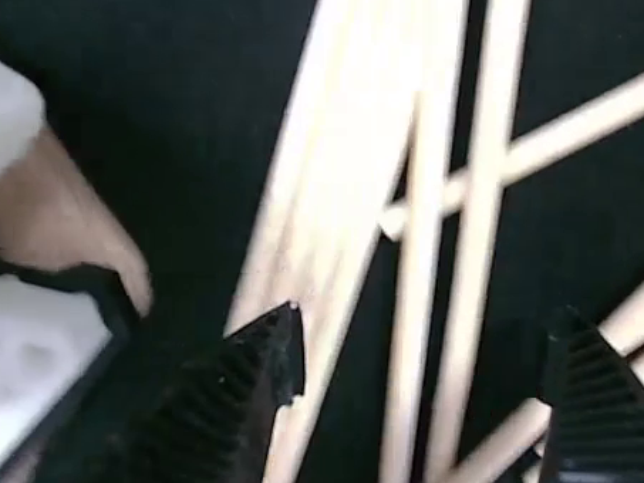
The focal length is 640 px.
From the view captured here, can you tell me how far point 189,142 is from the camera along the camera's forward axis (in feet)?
0.410

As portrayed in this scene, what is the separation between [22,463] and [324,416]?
0.064 meters

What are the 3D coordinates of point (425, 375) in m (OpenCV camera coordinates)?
(0.022, 0.029, 0.138)

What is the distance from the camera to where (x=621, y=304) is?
0.131 m

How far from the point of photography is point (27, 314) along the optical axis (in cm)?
12.1

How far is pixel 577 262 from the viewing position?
12.9cm

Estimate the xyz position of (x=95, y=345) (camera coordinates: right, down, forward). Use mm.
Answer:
(-43, 20, 126)

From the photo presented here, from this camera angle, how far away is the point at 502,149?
0.395 ft

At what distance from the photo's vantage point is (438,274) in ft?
0.429

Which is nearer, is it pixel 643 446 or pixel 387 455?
pixel 643 446

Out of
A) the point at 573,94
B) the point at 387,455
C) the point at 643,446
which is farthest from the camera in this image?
the point at 387,455

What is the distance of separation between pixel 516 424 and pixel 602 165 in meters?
0.059

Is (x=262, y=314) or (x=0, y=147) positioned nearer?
(x=0, y=147)

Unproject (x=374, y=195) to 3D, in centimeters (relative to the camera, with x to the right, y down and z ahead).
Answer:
(1.0, -0.9, 12.6)

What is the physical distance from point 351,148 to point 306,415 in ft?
0.198

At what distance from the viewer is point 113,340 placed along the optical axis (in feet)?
0.433

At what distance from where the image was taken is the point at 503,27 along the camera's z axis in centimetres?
11.3

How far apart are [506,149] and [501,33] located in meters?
0.022

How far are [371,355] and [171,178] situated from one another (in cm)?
5.6

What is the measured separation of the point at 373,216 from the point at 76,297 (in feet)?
0.197

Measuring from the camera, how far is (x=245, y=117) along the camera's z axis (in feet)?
0.403

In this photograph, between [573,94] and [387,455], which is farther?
[387,455]

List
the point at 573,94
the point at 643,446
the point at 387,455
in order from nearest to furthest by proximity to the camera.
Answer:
the point at 643,446 → the point at 573,94 → the point at 387,455
